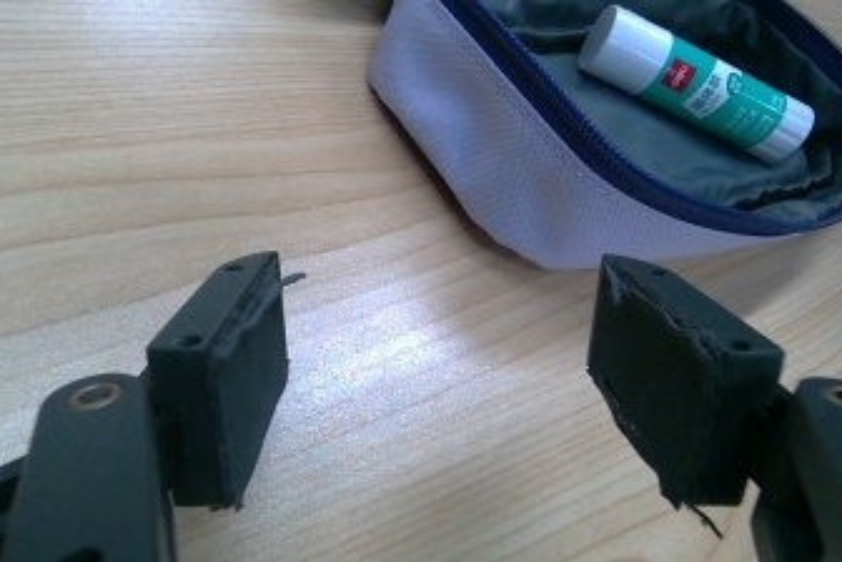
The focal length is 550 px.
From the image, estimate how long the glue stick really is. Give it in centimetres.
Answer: Around 10.1 cm.
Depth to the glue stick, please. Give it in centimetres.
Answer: Around 21.1 cm.
